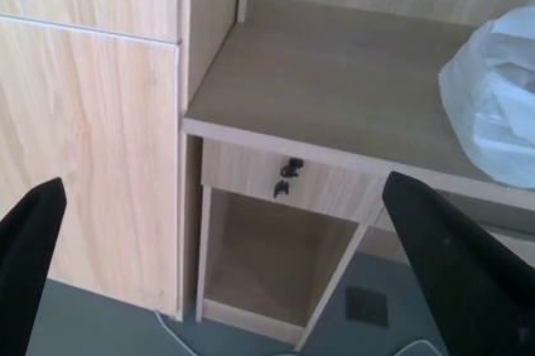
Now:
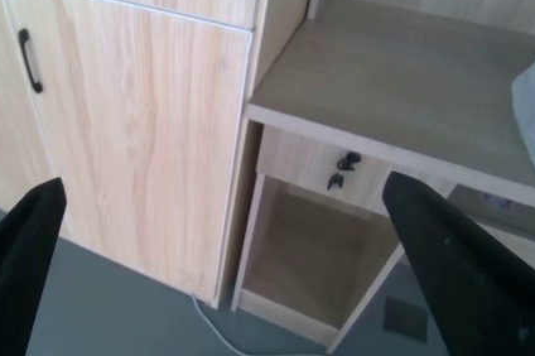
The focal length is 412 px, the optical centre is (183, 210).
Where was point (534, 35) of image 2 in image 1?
[454, 24]
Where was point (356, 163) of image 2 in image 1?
[299, 169]
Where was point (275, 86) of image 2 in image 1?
[210, 97]
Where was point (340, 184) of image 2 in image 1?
[286, 191]
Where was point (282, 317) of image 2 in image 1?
[247, 322]
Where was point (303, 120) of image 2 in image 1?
[241, 131]
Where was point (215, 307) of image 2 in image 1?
[179, 320]
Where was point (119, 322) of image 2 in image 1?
[82, 349]
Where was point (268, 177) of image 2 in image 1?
[214, 189]
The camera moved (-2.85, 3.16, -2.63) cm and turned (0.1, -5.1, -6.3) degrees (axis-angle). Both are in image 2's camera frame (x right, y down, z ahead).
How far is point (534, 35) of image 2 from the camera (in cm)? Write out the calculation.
In image 1: (454, 24)
Lens distortion: small
Corrected for the turn = (454, 24) rotated by (-0.1, 5.1, 6.3) degrees = (530, 47)
Shift in y = 47 − 35 = 12 px
Pixels from centre = 47 − 210 = -163 px
Depth = (focal length × move down − pixels from centre × move ahead) ÷ shift = (412 × 3.16 − (-163) × (-2.63)) ÷ 12 = (1301.92 − 428.69) ÷ 12 = 873.23 ÷ 12 = 72.8 cm
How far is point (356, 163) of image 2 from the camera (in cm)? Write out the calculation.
In image 1: (299, 169)
Lens distortion: small
Corrected for the turn = (299, 169) rotated by (-0.1, 5.1, 6.3) degrees = (344, 184)
Shift in y = 184 − 163 = 21 px
Pixels from centre = 184 − 210 = -26 px
Depth = (focal length × move down − pixels from centre × move ahead) ÷ shift = (412 × 3.16 − (-26) × (-2.63)) ÷ 21 = (1301.92 − 68.38) ÷ 21 = 1233.54 ÷ 21 = 58.7 cm
